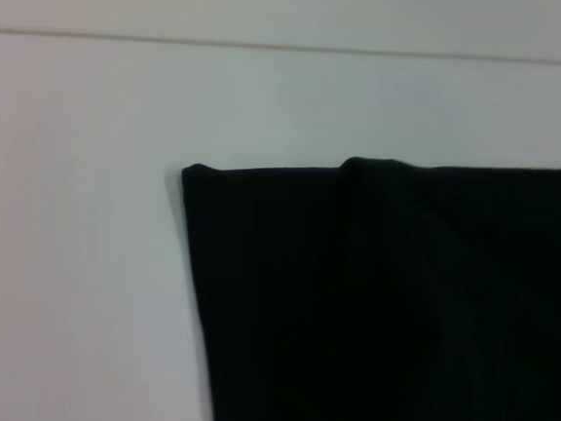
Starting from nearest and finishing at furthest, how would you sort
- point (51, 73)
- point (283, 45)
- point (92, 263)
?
point (92, 263), point (51, 73), point (283, 45)

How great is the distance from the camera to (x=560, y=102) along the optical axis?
0.422 m

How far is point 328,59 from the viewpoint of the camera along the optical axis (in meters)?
0.379

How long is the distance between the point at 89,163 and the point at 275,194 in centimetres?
9.3

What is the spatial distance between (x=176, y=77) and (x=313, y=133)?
83mm

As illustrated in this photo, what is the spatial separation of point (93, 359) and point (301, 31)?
24.5 cm

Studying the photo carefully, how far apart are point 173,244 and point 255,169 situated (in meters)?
0.064

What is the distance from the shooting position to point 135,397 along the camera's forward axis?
0.236 metres

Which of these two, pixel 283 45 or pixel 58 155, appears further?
pixel 283 45

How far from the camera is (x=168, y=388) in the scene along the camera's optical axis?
0.242 meters

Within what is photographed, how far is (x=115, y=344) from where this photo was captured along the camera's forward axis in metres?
0.245

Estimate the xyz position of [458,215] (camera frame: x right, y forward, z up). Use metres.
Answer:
(0.099, 0.336, -0.003)

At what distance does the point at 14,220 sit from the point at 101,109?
7.8cm

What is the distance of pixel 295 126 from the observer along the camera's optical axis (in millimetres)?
341

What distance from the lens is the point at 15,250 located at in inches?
9.95

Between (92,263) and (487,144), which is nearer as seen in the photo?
(92,263)

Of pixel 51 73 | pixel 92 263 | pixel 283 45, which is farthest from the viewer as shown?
pixel 283 45

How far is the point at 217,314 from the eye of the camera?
264 mm

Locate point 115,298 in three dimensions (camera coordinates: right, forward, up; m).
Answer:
(-0.071, 0.255, -0.038)

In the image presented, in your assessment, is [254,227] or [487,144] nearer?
[254,227]

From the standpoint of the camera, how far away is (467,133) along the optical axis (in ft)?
1.240

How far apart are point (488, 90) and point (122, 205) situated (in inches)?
10.27

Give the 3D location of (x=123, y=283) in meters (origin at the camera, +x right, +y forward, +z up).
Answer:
(-0.069, 0.260, -0.032)
